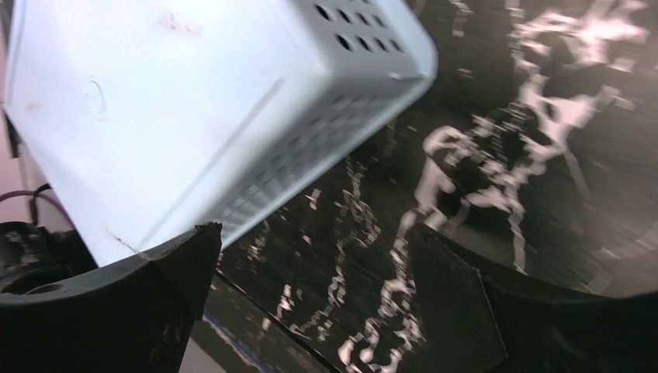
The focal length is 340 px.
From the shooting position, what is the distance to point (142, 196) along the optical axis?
19.7 cm

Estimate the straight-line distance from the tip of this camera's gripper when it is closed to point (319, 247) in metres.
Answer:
0.104

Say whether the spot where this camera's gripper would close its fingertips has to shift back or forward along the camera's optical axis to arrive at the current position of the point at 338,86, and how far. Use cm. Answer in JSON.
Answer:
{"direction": "back", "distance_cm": 2.9}

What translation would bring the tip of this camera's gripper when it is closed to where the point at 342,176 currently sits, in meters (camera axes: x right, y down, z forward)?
(0.016, -0.027, 0.072)

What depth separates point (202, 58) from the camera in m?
0.137

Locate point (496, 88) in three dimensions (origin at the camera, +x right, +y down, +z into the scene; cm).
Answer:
(8.0, -4.9, 16.0)

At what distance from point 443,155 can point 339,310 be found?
0.144 metres

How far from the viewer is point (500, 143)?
0.546 feet

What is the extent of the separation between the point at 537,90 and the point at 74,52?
246 mm

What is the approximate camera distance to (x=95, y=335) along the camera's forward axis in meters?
0.070

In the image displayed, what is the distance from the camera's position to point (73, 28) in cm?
18.3

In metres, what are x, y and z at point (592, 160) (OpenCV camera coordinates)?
(0.117, -0.013, 0.149)

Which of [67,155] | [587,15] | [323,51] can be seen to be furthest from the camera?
[67,155]

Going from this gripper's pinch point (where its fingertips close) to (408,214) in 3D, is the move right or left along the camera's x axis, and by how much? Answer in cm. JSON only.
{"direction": "right", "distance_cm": 5.6}

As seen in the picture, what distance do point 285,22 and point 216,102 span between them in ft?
0.151

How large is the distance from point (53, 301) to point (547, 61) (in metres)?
0.187

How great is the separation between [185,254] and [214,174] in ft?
0.175

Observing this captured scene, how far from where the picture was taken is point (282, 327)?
0.306m

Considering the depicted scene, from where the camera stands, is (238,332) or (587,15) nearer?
(587,15)

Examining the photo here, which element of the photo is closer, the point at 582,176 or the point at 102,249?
the point at 582,176

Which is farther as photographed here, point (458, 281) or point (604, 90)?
point (604, 90)

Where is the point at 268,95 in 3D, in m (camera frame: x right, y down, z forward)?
(-0.023, -0.036, 0.127)

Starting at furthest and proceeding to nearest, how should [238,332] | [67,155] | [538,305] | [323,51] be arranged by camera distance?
[238,332] > [67,155] > [323,51] > [538,305]

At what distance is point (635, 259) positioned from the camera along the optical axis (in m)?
0.151

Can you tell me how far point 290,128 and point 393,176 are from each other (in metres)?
0.089

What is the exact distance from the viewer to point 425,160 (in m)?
0.189

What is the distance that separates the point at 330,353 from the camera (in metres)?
0.277
